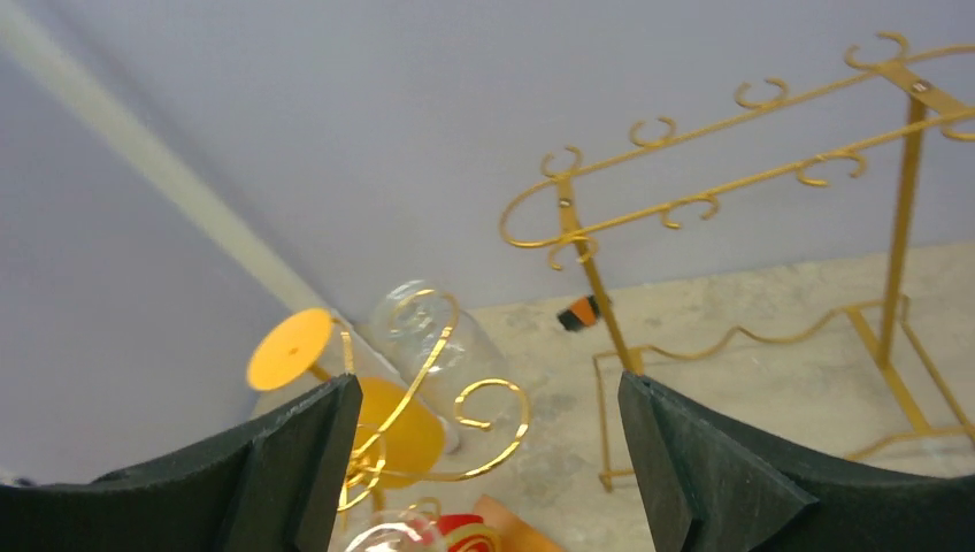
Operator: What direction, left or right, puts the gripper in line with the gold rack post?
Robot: right
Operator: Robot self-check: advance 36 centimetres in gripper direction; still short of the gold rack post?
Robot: no
